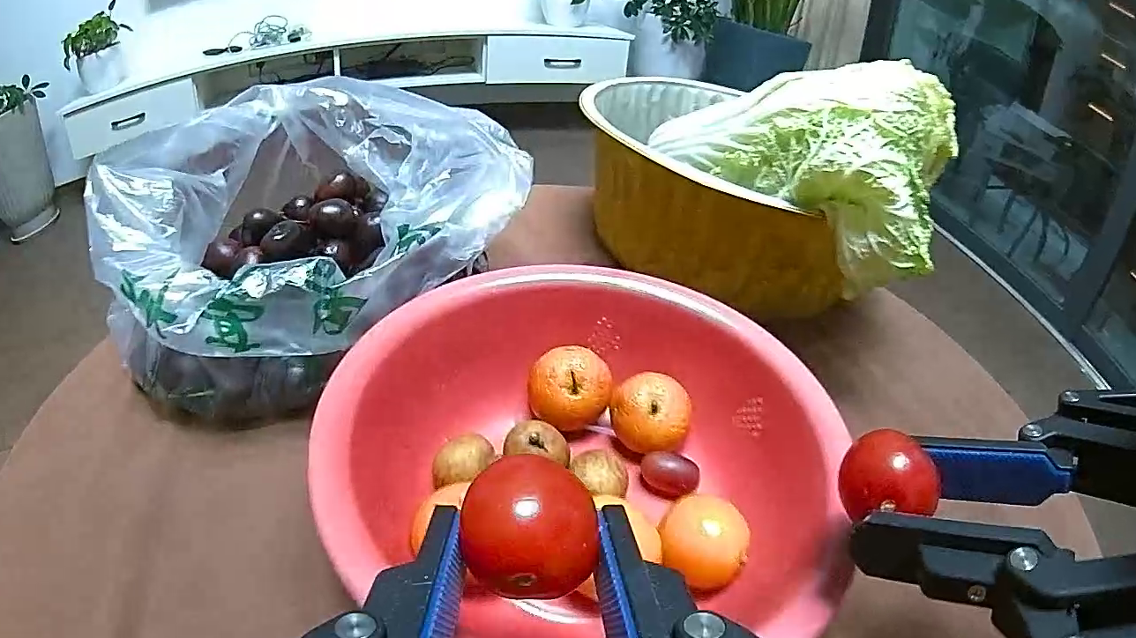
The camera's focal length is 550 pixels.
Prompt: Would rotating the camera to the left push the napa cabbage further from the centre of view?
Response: yes

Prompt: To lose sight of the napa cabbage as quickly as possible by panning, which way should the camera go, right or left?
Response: left

